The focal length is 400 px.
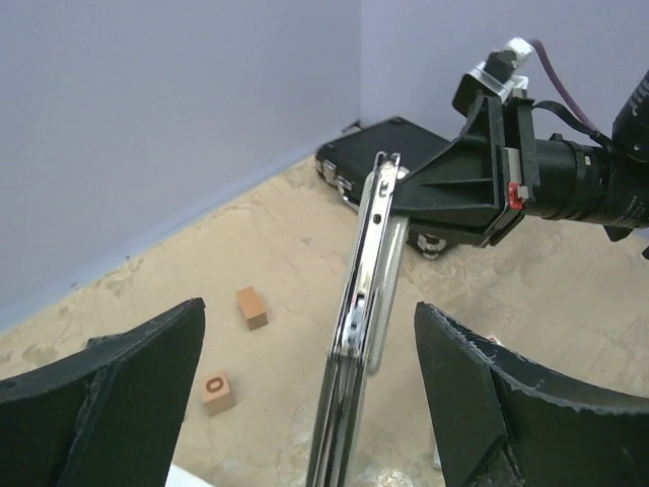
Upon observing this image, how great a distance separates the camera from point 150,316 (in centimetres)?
52.5

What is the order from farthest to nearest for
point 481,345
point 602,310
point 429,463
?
1. point 602,310
2. point 429,463
3. point 481,345

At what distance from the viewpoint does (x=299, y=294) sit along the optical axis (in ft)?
1.773

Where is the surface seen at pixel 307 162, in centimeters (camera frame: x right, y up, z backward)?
(-4.6, 16.7, -78.9)

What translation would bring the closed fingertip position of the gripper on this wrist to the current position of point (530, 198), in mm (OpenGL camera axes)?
(135, 55, -101)

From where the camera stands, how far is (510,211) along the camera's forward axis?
9.93 inches

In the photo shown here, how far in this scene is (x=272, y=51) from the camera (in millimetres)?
664

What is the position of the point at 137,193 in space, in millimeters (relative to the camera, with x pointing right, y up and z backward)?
(-298, 82, -606)

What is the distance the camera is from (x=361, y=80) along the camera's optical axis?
86.3cm

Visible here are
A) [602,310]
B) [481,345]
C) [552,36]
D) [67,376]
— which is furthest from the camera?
[552,36]

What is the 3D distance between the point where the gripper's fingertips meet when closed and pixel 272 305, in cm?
39.1

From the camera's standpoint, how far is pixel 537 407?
6.3 cm

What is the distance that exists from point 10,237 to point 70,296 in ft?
0.348

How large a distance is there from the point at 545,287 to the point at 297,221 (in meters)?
0.379

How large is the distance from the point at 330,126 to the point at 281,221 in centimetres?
31.0

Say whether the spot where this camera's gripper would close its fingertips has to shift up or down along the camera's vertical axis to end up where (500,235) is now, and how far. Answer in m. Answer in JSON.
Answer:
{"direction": "up", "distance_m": 0.032}

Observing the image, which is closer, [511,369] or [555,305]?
[511,369]

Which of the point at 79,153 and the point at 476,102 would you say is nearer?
the point at 476,102

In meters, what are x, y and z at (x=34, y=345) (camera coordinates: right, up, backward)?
(-0.377, -0.126, -0.498)

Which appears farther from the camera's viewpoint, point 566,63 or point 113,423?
point 566,63

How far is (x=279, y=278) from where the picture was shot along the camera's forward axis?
0.565 m

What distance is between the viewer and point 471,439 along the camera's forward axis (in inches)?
3.58

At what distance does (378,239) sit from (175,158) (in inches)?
19.26

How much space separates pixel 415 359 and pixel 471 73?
30.8cm

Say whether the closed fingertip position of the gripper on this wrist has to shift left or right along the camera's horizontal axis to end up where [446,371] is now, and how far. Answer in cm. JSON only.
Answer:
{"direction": "right", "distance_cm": 4.0}

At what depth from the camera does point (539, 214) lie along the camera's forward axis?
291mm

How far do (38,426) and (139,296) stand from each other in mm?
538
